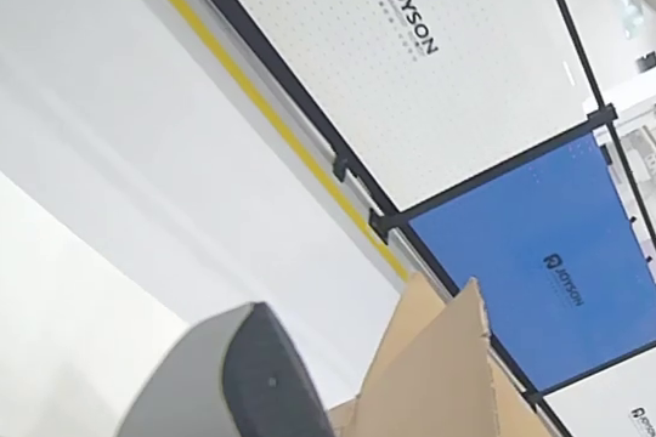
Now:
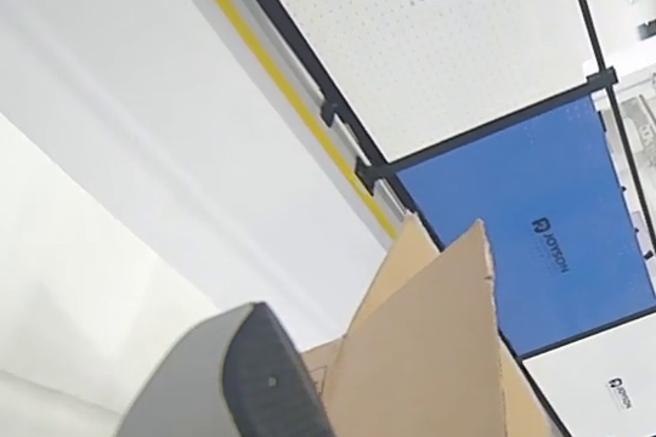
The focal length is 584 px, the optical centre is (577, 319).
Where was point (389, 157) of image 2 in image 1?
[401, 206]
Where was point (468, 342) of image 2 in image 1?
[475, 397]
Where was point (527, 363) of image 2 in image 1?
[548, 399]
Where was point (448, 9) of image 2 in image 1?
[449, 61]
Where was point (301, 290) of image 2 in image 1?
[321, 342]
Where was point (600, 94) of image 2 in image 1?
[601, 129]
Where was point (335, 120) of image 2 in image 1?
[347, 175]
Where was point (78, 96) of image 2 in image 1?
[102, 172]
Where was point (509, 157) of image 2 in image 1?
[518, 197]
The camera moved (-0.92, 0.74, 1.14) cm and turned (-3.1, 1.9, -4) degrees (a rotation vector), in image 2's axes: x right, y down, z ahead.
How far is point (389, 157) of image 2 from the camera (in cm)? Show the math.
Same point in image 1: (401, 206)
Lens distortion: small
With the camera's turn undone = (401, 206) rotated by (3.1, -1.9, 4) degrees = (387, 158)
Parallax in x = 387 - 389 = -2 px, too small to triangulate
Depth: about 244.1 cm
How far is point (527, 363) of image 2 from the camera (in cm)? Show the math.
Same point in image 1: (548, 399)
Lens distortion: small
With the camera's turn undone = (548, 399) rotated by (3.1, -1.9, 4) degrees = (524, 364)
Parallax in x = 524 - 527 = -3 px, too small to triangulate
Depth: about 352.8 cm
